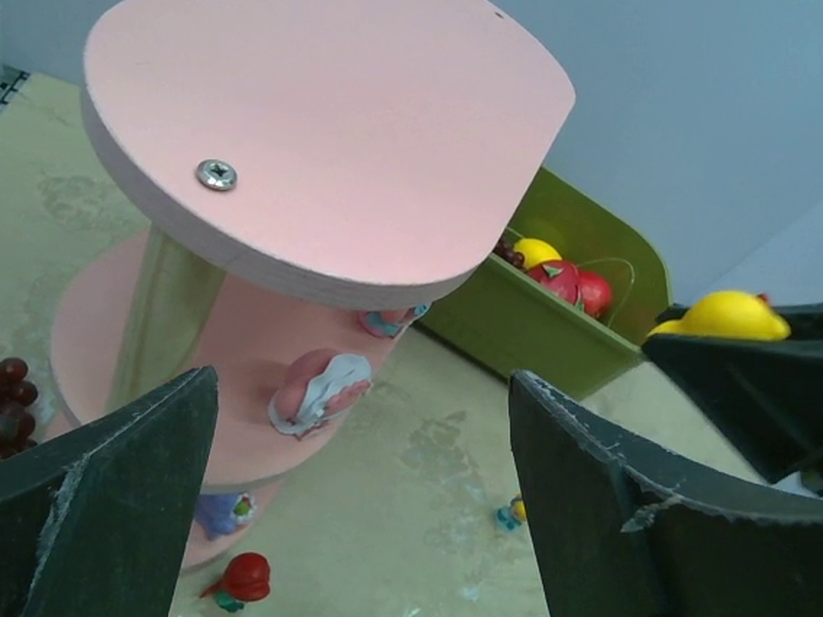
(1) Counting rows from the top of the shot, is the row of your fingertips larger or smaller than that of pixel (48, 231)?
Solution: larger
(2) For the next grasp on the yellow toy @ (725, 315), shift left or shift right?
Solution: right
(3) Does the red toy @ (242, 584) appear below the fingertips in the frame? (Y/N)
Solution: Y
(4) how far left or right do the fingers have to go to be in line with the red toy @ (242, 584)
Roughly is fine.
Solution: left by 0.10 metres
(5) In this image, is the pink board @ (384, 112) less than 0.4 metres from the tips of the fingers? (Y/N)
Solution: Y
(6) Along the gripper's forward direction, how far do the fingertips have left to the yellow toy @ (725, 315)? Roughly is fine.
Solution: 0.09 metres
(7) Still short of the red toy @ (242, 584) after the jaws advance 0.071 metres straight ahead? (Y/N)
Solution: N
